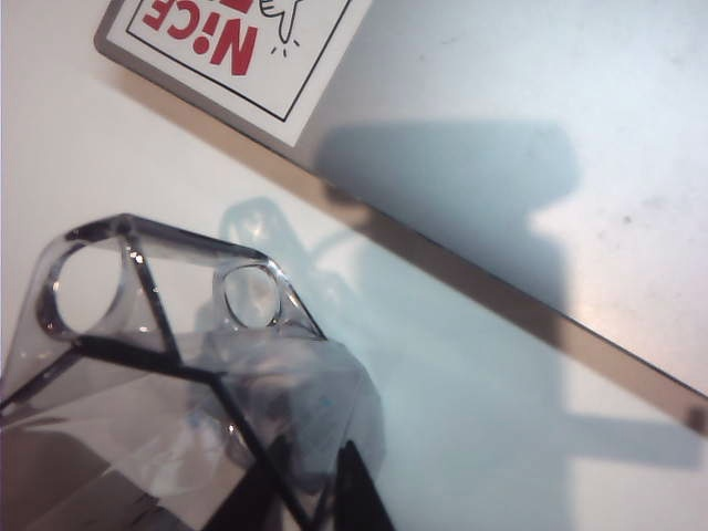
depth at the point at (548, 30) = 6 in
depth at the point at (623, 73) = 6 in
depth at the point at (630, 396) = 7 in
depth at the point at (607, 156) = 6 in
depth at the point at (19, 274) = 9 in
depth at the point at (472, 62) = 6 in
